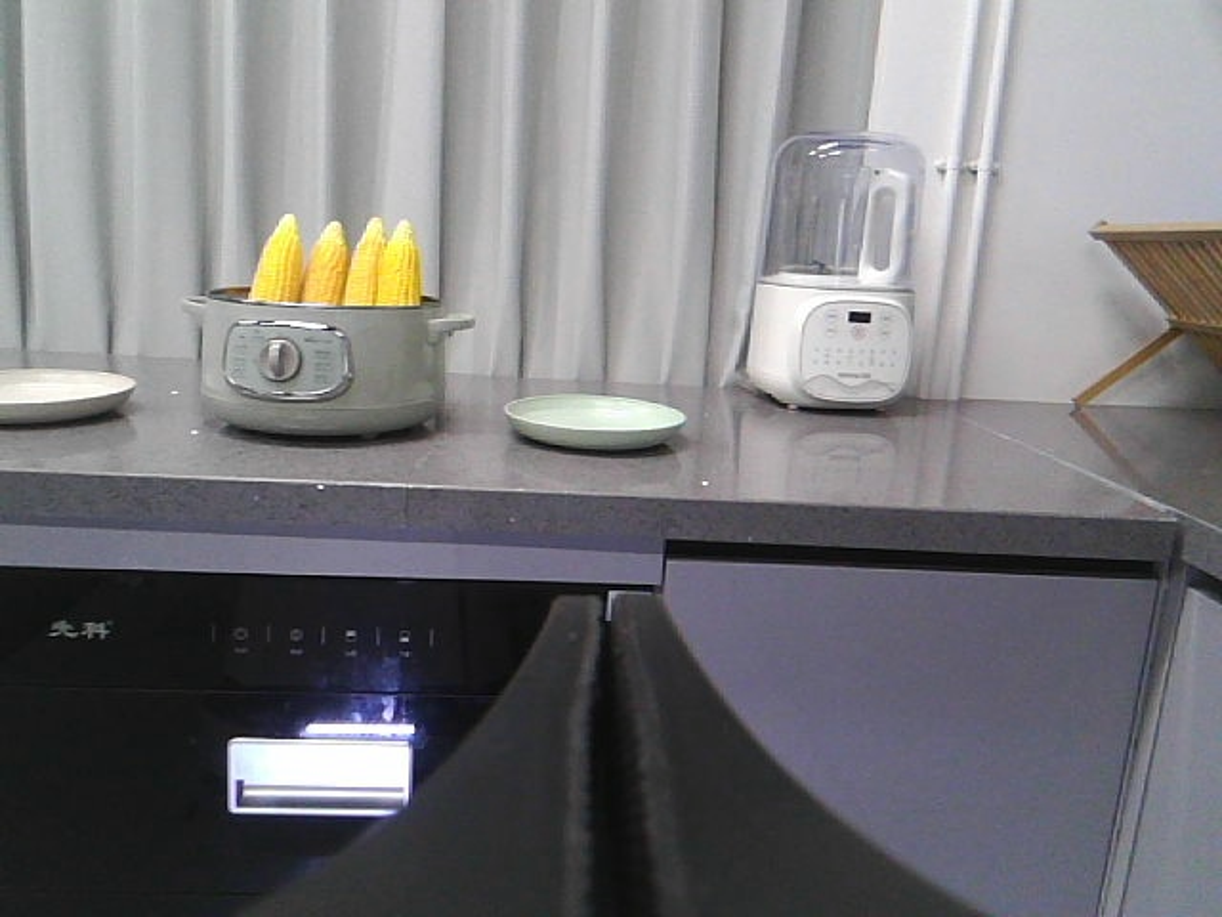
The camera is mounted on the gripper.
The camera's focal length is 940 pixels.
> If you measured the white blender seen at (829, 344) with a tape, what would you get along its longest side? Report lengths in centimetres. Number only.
35.8
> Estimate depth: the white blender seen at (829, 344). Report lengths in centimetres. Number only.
123.1
